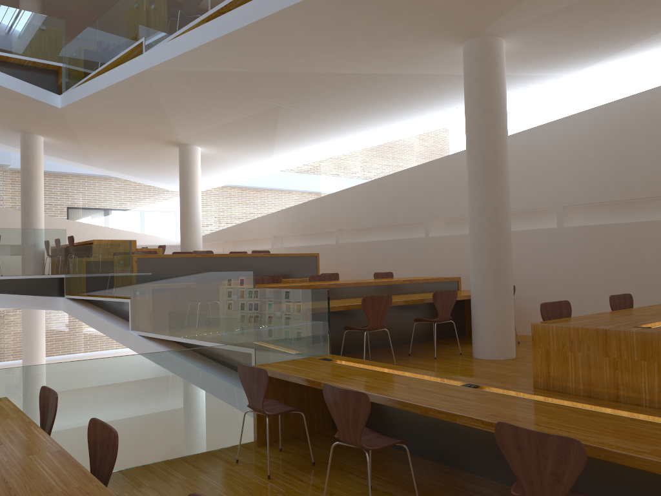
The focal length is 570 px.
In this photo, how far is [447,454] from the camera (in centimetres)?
381

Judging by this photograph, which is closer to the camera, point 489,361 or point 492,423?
point 492,423

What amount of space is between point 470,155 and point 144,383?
3.83 metres

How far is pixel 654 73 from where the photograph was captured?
639cm

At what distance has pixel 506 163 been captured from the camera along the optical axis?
581cm

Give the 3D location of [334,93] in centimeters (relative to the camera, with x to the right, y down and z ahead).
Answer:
(5, -214, 794)

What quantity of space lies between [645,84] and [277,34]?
4160 mm

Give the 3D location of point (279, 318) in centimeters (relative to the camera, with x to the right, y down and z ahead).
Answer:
(-47, 66, 536)

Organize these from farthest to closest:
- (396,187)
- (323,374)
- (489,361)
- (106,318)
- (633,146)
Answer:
1. (396,187)
2. (106,318)
3. (633,146)
4. (489,361)
5. (323,374)

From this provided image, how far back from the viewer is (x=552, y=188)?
7.22m

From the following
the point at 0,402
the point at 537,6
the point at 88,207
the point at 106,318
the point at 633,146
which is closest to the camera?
the point at 0,402

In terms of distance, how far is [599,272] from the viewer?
6755 mm

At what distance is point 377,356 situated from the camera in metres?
6.11

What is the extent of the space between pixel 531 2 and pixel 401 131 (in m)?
4.50

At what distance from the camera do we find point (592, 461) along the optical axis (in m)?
3.04

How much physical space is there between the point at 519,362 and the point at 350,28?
12.0 feet

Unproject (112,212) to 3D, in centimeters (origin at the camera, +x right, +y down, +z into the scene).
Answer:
(-563, -93, 1478)

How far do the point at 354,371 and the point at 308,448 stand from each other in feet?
2.43

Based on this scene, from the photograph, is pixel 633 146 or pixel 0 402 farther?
pixel 633 146

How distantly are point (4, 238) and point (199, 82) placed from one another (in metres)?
4.22

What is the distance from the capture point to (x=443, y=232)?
8.88 m

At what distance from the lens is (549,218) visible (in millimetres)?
7484

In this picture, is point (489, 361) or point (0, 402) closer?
point (0, 402)
